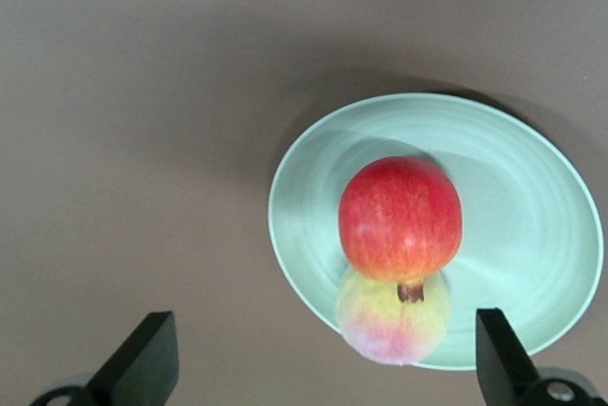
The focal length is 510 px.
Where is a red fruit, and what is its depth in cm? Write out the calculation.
Location: (399, 204)
Edge pixels: (364, 273), (437, 167)
Apparent size = √((437 − 364)² + (273 − 167)²) = 129 px
True size ≈ 7.7 cm
Distance = focal length × true size ÷ apparent size = 510 × 7.7 ÷ 129 = 30.4 cm
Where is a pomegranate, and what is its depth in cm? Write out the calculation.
Location: (393, 334)
Edge pixels: (337, 313), (448, 321)
Apparent size = √((448 − 337)² + (321 − 313)²) = 111 px
True size ≈ 7.5 cm
Distance = focal length × true size ÷ apparent size = 510 × 7.5 ÷ 111 = 34.5 cm
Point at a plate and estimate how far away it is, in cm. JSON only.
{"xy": [528, 259], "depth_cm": 34.7}
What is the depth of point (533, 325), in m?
0.354
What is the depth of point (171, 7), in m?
0.344
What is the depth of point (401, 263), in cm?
29.1
